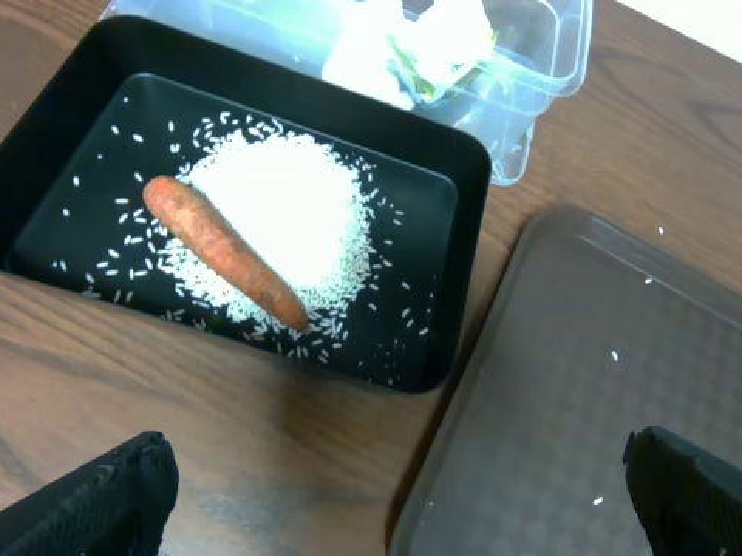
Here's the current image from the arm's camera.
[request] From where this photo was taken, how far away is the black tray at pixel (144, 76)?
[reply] About 14.1 inches
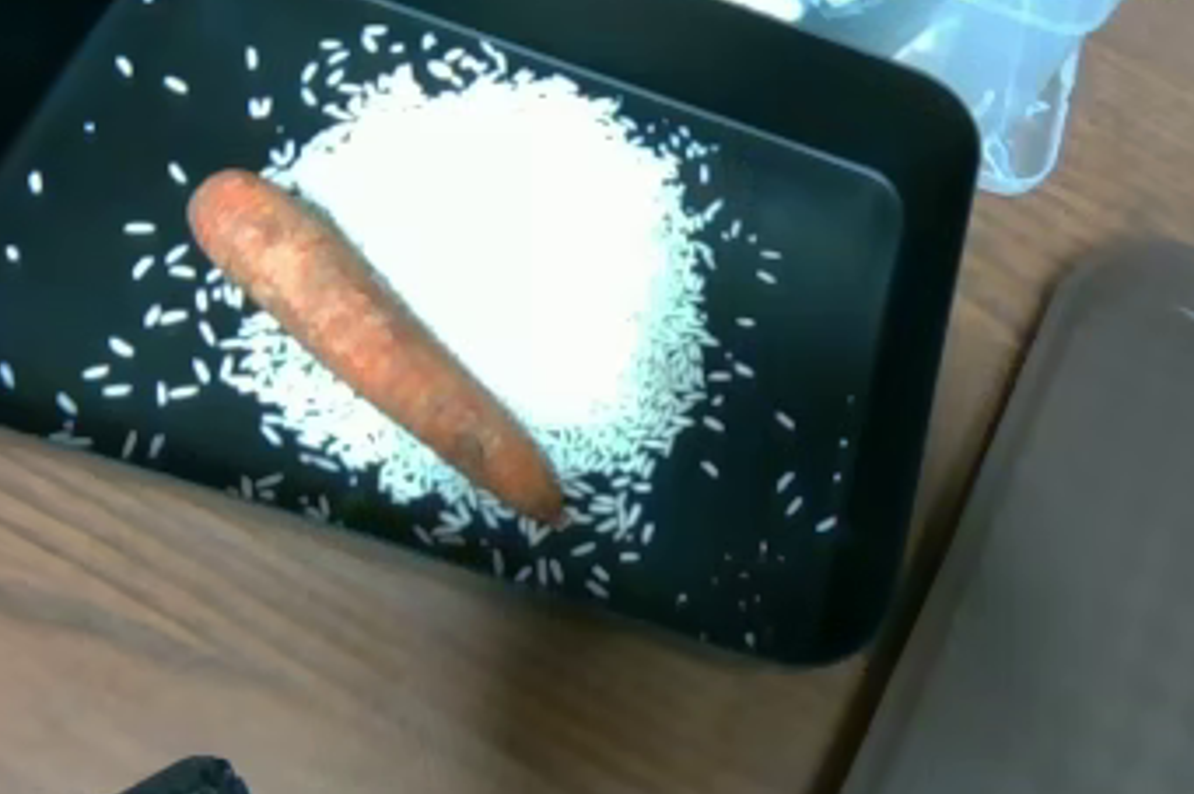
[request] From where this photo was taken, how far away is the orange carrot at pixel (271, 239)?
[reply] About 11.5 inches
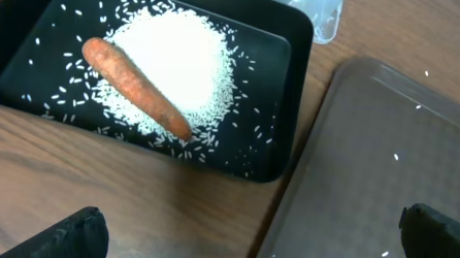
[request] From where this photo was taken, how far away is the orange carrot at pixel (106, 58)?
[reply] About 11.6 inches
